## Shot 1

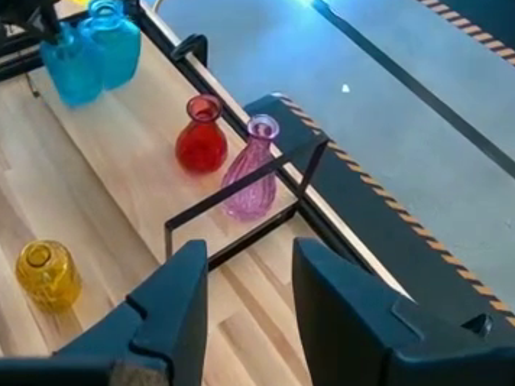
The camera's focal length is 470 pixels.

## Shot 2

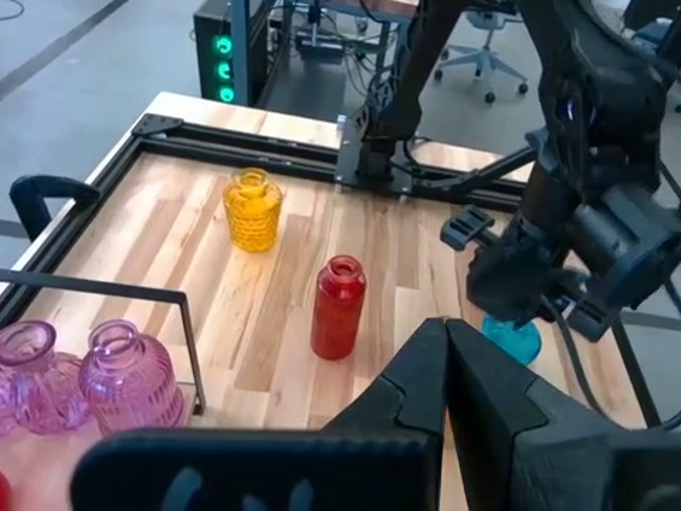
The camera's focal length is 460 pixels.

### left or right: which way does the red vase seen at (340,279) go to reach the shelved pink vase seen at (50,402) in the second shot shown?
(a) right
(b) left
b

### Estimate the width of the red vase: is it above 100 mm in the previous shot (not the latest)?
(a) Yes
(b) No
b

